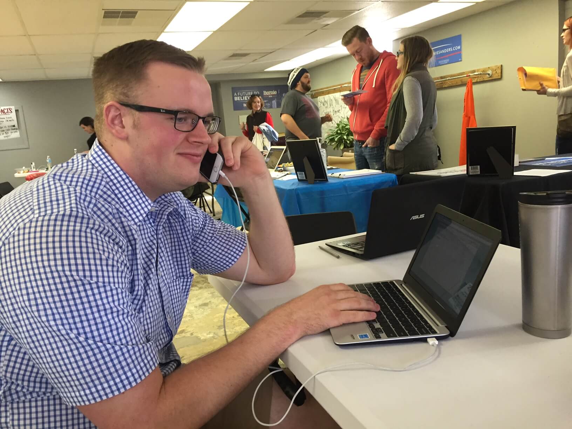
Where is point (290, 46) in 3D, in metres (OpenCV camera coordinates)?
(0.08, -3.02, 8.12)

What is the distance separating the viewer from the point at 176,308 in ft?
3.67

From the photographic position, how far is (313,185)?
9.87 ft

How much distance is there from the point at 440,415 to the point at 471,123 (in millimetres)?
6735

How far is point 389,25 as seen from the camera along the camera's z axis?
7.10 meters

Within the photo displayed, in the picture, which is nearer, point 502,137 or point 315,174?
point 502,137

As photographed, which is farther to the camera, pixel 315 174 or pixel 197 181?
pixel 315 174

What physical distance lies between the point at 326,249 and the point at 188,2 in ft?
14.1

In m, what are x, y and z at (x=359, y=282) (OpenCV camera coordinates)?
(0.19, 0.18, 1.18)

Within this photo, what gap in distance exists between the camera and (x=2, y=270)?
2.50 feet

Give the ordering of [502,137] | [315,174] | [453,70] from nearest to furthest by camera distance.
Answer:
[502,137] < [315,174] < [453,70]

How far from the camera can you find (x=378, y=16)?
634 cm

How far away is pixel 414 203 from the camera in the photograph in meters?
1.34

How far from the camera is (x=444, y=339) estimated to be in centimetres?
84

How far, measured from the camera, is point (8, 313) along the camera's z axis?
0.75 meters

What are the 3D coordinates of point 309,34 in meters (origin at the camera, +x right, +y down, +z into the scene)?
(0.37, -2.86, 7.19)

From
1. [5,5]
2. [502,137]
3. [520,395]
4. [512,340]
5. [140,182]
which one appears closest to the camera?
[520,395]

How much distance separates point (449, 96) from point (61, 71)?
725cm

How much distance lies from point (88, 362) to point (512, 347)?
0.72 m

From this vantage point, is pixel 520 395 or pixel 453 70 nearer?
pixel 520 395

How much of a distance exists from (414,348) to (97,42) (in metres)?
6.78

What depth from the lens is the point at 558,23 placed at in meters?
5.38

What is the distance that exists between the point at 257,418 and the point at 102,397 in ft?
1.19
